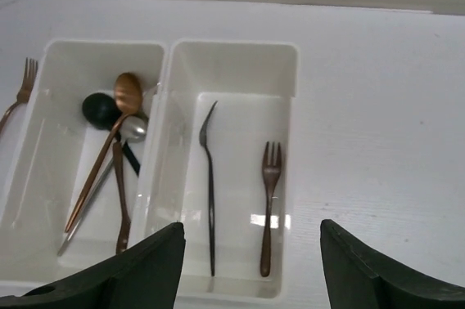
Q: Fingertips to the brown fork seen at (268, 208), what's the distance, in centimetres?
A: approximately 23.8 cm
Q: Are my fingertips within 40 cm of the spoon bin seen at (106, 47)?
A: yes
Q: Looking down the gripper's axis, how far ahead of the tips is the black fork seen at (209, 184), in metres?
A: approximately 0.177 m
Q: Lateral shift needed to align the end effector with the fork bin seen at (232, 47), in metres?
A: 0.027 m to the left
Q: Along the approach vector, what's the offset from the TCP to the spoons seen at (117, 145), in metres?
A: approximately 0.219 m
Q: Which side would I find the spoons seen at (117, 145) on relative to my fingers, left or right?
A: left
